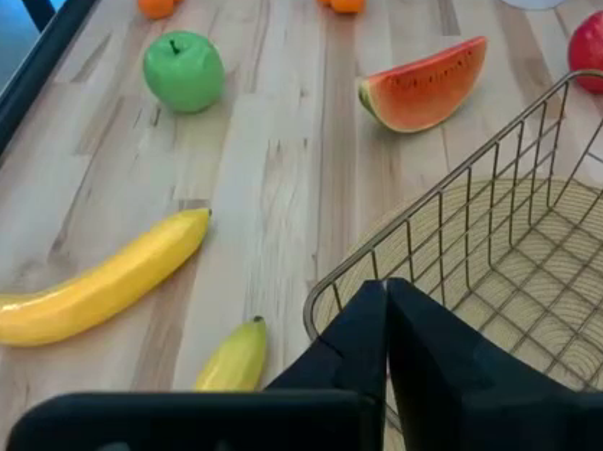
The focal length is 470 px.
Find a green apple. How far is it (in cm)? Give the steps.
Location: (182, 64)
Opposite edges: (155, 41), (214, 100)
Size in the image = sqrt((214 - 155)^2 + (100 - 41)^2) = 83 px
Actual size: about 7.9 cm
Distance from the camera = focal length * actual size / size in the image = 470 * 7.9 / 83 = 44.7 cm
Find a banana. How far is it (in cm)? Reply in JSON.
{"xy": [19, 320], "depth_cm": 33.1}
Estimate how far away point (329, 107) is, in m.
0.504
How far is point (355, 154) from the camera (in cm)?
46.1
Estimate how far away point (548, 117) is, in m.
0.487
